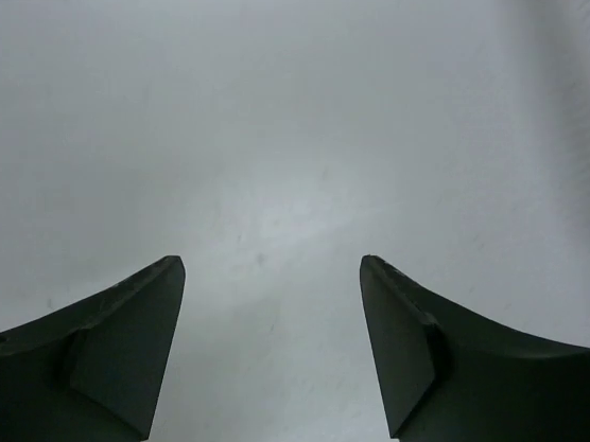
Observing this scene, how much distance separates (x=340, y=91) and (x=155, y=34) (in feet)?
0.46

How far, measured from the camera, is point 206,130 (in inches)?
11.09

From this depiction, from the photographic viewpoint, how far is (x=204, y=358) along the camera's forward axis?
25.8cm

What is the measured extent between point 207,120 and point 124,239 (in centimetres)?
9.7

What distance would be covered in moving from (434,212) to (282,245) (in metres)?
0.12

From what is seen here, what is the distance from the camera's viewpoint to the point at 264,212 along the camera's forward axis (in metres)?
0.28

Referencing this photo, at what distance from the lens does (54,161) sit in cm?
25.1

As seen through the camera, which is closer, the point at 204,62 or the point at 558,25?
the point at 204,62

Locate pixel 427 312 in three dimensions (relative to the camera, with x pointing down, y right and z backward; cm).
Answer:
(2.0, 2.9, -9.2)

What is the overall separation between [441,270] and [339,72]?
17.1 cm

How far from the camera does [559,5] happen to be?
0.39m

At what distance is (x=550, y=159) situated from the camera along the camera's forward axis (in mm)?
363

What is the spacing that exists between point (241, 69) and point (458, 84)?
18.4cm

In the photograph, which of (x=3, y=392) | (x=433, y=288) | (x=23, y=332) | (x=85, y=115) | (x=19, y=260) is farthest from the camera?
(x=433, y=288)

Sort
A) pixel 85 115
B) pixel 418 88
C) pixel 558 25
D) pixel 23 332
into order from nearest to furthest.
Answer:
pixel 23 332 → pixel 85 115 → pixel 418 88 → pixel 558 25

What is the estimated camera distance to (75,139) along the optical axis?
257 mm

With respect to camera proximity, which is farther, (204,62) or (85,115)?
(204,62)

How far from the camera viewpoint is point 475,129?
346 mm

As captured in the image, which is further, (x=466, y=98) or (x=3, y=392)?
(x=466, y=98)

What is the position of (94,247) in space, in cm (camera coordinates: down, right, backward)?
(1.6, -12.3, -25.0)

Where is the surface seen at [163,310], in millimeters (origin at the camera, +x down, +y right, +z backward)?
(28, -41, -128)

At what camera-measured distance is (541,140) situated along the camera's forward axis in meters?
0.36

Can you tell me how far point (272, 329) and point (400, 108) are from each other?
0.644 ft
